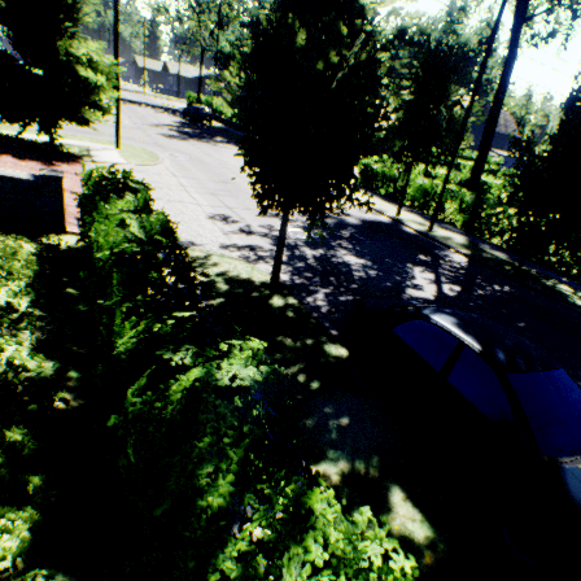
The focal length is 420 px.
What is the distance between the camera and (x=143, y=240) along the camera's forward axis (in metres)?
6.57

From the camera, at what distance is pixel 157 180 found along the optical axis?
17.5 m

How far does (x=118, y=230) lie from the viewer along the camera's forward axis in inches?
247

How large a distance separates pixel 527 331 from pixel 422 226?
9.88 metres

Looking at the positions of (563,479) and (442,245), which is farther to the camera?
(442,245)

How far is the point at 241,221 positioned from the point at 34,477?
11.5 m

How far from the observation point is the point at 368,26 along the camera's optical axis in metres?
6.44

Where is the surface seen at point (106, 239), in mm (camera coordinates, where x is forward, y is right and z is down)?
(5988, -2494, -679)

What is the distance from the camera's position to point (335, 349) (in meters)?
7.39

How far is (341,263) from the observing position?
12155mm

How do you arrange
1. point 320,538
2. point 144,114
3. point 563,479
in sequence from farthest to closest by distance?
1. point 144,114
2. point 563,479
3. point 320,538

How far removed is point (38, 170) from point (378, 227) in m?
12.4

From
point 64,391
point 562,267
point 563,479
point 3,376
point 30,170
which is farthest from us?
point 562,267

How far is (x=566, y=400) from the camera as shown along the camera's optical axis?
460 cm

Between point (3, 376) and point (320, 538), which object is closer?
point (320, 538)

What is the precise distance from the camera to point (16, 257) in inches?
307

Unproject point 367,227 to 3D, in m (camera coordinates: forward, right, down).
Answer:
(17.13, 3.25, -2.54)

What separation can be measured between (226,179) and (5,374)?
1723 centimetres

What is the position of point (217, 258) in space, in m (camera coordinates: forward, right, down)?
(10.52, -1.76, -0.75)

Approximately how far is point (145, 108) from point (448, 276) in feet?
160

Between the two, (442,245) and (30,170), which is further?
(442,245)

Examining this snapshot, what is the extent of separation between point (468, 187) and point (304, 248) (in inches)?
587

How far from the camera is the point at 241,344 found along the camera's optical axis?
13.4 ft
